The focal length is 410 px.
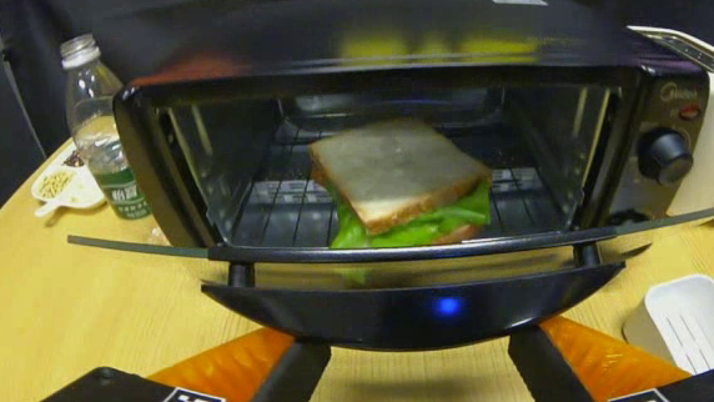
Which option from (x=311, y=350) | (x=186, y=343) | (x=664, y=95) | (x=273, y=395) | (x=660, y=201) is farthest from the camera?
(x=186, y=343)

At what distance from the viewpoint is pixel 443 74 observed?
0.16 metres

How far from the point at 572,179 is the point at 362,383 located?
0.20 meters

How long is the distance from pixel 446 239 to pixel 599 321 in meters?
0.14

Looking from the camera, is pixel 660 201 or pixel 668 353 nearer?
pixel 668 353

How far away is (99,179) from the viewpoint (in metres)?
0.27

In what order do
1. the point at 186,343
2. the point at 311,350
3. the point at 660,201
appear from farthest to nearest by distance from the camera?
1. the point at 186,343
2. the point at 660,201
3. the point at 311,350

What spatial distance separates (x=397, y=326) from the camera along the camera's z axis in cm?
11.8

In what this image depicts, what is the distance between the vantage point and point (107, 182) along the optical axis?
266 millimetres

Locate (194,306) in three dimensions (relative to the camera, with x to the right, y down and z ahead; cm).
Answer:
(-13.4, 9.9, 29.5)

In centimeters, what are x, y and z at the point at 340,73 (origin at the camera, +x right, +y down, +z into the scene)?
(-0.9, -6.2, 16.4)

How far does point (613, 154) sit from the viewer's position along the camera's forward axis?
0.18m

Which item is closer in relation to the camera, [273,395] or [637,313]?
[273,395]

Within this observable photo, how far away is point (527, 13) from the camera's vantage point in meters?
0.23

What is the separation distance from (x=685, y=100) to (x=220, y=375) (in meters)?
0.25

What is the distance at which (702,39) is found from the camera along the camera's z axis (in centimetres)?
45.9

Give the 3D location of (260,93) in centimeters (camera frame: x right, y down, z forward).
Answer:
(-4.6, -5.4, 17.2)

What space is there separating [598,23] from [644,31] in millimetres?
175

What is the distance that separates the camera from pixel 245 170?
305 millimetres

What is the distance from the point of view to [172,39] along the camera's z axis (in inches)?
21.73

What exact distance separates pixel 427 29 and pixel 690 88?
6.09 inches

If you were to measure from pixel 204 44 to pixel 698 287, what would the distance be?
0.38 meters

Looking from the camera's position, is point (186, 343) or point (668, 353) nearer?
point (668, 353)
